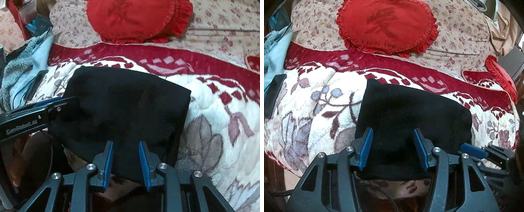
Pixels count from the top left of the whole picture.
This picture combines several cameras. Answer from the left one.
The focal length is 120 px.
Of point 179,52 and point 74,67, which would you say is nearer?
point 179,52

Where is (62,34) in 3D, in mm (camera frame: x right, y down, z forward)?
(-427, -475, 557)

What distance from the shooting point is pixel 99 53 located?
1.104 ft

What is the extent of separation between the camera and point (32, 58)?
1.315 ft

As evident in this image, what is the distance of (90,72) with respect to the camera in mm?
182

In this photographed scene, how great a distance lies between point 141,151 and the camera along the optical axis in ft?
0.339

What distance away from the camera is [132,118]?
0.139 meters

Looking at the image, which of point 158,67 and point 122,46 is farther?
point 122,46

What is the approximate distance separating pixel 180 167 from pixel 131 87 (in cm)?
12.2

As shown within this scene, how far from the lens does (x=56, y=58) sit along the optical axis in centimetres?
47.5

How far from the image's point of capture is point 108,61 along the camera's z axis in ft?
0.947

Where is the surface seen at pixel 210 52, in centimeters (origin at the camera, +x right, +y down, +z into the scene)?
(29.5, -20.0, 31.5)

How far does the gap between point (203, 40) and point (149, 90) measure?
0.402m

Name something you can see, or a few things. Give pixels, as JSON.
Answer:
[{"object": "cushion", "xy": [135, 12]}, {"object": "blanket", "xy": [227, 132]}, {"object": "light blue fleece garment", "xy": [23, 69]}]

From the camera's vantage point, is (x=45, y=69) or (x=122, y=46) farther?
(x=45, y=69)

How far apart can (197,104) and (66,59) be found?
48.4 cm

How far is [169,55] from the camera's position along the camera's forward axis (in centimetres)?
25.6

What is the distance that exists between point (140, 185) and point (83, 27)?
2.405ft
